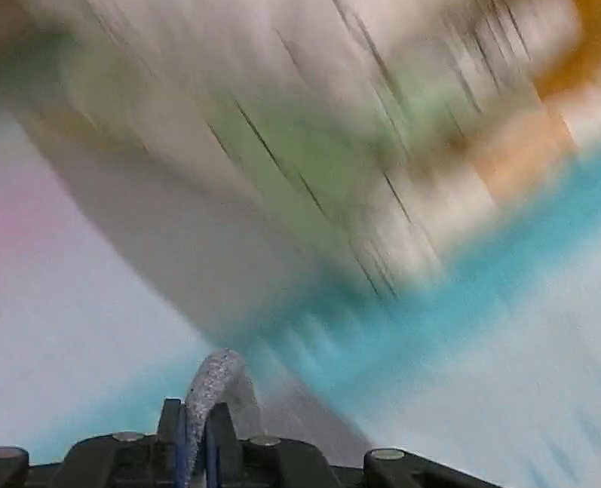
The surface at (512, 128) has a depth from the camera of 33cm.
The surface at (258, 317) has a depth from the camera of 32cm.
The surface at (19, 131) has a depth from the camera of 66cm.
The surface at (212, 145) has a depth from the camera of 36cm.
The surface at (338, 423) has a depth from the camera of 24cm.
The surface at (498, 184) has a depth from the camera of 33cm.
